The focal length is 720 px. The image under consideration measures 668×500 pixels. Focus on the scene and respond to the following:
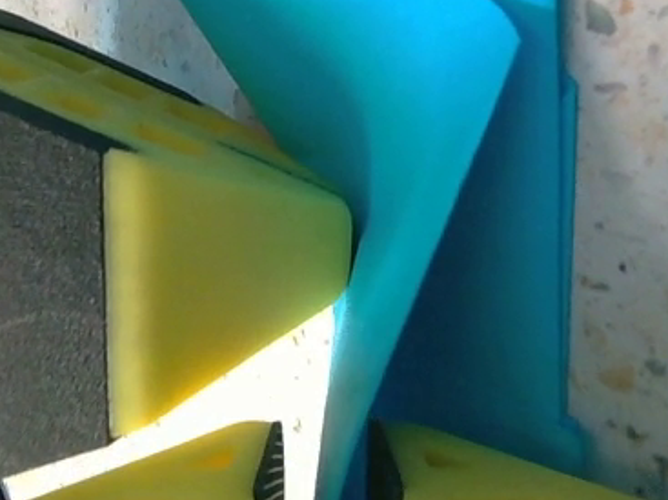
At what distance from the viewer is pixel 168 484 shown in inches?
2.88

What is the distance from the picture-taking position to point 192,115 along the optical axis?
0.111 m

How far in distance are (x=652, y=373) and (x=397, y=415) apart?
3.9 centimetres

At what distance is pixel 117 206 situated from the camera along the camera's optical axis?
7.3 centimetres

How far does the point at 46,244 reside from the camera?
7.4 centimetres

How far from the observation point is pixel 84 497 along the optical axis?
7.0 centimetres

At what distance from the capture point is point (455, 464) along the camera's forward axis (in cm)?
7.8

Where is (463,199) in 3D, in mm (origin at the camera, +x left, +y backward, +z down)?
(-16, -89, -6)

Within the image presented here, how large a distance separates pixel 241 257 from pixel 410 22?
35 mm

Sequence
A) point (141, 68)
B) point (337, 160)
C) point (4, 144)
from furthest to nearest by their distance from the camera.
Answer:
point (141, 68)
point (337, 160)
point (4, 144)

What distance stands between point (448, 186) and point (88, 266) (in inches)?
1.63

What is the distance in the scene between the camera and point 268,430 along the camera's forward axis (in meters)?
0.086

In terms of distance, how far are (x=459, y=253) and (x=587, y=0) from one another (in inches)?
1.32

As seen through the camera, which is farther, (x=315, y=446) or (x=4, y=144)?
(x=315, y=446)

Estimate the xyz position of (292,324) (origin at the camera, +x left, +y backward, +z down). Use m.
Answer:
(0.006, -0.095, 0.010)

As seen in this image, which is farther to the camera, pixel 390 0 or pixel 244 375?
pixel 244 375

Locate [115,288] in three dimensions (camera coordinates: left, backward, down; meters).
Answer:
(0.023, -0.076, 0.004)

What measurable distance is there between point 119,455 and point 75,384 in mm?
135

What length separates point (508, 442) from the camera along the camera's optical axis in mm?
91

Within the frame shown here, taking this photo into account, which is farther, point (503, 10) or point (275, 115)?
point (275, 115)

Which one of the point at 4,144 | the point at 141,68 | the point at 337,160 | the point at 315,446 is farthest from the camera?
the point at 141,68

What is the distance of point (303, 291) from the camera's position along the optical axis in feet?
0.311
